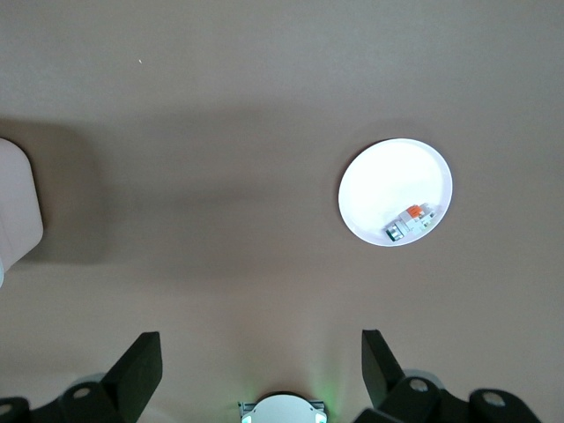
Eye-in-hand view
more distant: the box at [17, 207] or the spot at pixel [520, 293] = the spot at pixel [520, 293]
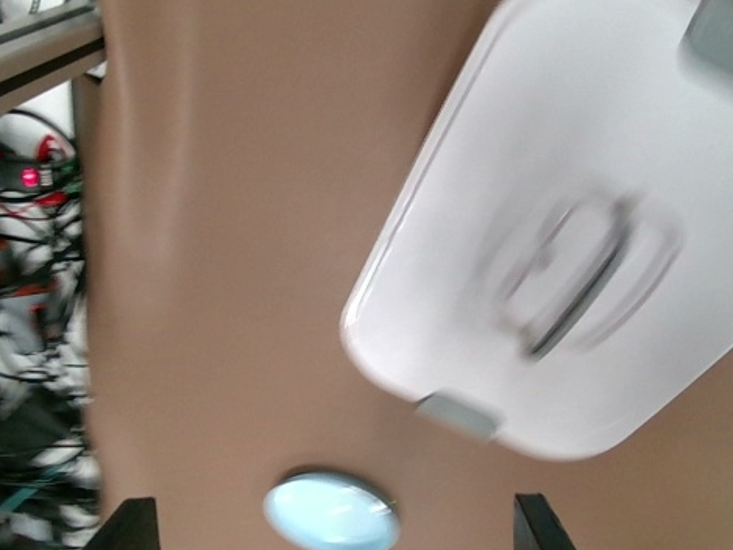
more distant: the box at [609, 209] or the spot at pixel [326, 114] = the spot at pixel [326, 114]
